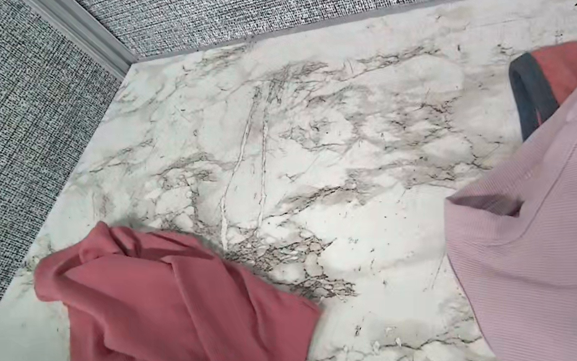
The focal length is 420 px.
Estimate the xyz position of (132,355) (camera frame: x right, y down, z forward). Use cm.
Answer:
(-13.6, 14.8, 40.4)

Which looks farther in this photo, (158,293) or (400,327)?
(158,293)

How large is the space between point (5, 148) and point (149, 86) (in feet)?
0.750

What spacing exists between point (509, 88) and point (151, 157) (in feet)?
1.554

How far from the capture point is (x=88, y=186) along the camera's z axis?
0.685 m

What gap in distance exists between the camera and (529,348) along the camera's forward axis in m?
0.219

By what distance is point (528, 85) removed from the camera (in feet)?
1.055

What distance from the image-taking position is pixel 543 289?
0.217 meters

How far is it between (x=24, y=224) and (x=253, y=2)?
492 mm

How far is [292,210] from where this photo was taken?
1.426 feet

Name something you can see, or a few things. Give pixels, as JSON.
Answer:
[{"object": "dark grey-blue band", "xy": [532, 100]}]

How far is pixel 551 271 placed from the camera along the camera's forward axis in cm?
21.5

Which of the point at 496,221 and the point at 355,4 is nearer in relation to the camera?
the point at 496,221

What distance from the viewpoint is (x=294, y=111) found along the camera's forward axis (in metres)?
0.507

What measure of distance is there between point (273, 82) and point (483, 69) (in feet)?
0.885

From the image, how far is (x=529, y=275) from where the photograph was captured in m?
0.228

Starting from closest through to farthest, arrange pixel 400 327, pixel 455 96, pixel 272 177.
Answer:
pixel 400 327, pixel 455 96, pixel 272 177

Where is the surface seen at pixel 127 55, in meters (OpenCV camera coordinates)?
(-0.283, -0.213, 0.851)
